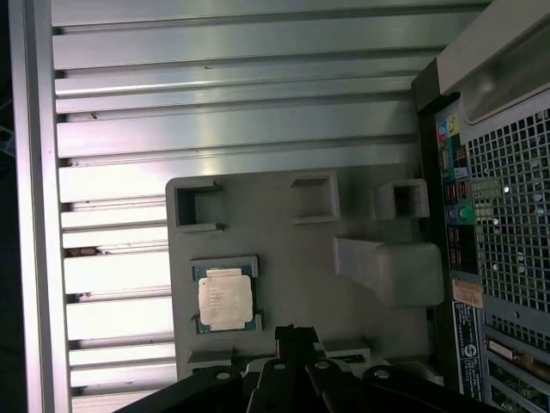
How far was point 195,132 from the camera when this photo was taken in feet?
0.988

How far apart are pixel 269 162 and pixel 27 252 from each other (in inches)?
8.84

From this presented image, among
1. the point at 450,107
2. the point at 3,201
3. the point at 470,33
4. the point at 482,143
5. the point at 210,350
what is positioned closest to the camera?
the point at 470,33

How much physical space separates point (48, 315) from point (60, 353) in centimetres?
3.4

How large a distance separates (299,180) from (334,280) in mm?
94

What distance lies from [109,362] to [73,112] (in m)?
0.223

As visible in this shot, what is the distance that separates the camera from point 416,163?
30.3 cm

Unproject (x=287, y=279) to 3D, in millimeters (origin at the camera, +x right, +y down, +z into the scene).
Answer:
(11, 59, 291)

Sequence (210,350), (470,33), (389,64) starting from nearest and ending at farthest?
(470,33), (210,350), (389,64)

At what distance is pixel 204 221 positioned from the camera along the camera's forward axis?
29.2cm

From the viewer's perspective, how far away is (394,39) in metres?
0.309

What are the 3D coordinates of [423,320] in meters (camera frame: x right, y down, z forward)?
(0.129, 0.095, 0.294)

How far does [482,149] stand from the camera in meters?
0.233

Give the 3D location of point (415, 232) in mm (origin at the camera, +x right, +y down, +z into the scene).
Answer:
(123, 19, 297)

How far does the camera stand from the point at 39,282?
0.958ft

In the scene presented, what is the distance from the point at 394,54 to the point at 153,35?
0.221 metres

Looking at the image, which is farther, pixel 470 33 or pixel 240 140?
pixel 240 140

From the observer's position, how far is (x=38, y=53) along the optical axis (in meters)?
0.300

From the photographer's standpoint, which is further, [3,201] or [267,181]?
[3,201]

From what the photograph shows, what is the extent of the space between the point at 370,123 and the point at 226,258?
174 mm

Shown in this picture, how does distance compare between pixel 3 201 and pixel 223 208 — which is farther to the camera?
pixel 3 201

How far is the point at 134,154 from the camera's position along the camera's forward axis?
0.987 feet

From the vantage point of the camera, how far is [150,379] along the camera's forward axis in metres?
0.293
